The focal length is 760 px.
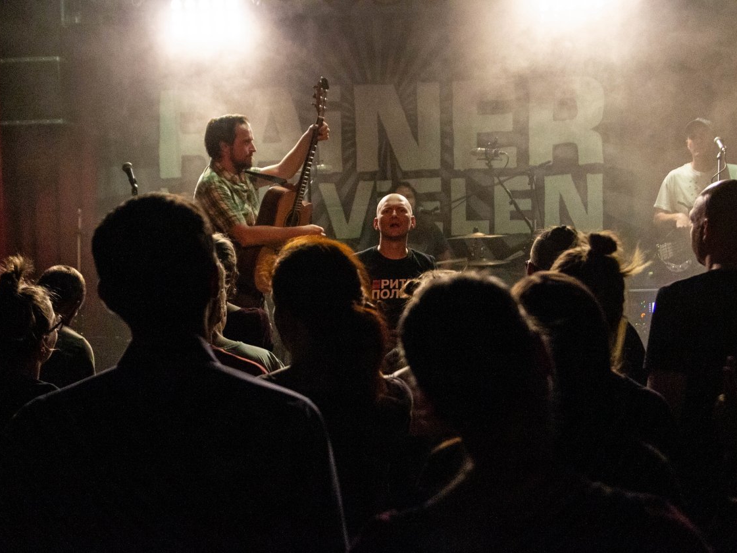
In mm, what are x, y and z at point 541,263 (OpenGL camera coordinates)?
(719, 56, -3154)

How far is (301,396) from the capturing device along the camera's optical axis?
3.84 feet

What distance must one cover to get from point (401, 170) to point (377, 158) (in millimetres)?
308

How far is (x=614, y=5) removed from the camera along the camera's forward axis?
26.3 ft

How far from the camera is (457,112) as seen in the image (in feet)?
28.2

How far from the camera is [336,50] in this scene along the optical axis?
857 cm

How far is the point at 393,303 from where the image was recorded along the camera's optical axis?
14.8ft

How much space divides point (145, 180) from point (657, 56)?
230 inches

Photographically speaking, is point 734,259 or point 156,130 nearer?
point 734,259

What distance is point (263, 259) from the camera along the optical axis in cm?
473

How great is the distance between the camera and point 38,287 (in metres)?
2.32

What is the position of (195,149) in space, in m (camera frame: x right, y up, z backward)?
(-1.99, 1.47, -8.83)

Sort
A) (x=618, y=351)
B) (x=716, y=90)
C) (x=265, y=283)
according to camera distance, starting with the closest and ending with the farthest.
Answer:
(x=618, y=351), (x=265, y=283), (x=716, y=90)

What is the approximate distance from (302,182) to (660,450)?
373 centimetres

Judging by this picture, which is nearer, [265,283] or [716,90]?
[265,283]

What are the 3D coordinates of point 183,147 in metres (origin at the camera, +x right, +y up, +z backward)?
(-2.13, 1.48, -8.81)

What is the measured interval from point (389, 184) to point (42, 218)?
12.4ft

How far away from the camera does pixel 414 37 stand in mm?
8525

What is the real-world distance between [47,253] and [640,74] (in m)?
6.66

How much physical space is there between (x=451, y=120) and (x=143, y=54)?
3.53 metres

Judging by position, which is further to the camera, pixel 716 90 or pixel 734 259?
pixel 716 90

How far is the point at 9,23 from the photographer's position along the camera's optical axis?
8119 millimetres

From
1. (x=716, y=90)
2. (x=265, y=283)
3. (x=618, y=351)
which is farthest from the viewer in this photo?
(x=716, y=90)
